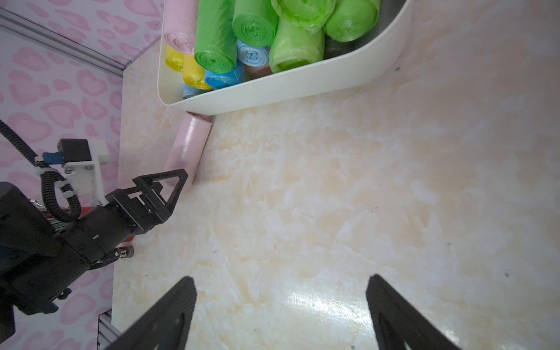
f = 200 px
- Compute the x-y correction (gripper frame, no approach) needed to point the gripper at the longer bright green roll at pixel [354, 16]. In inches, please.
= 2.5 to the right, 5.0 up
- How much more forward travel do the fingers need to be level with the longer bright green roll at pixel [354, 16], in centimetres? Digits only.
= 14.0
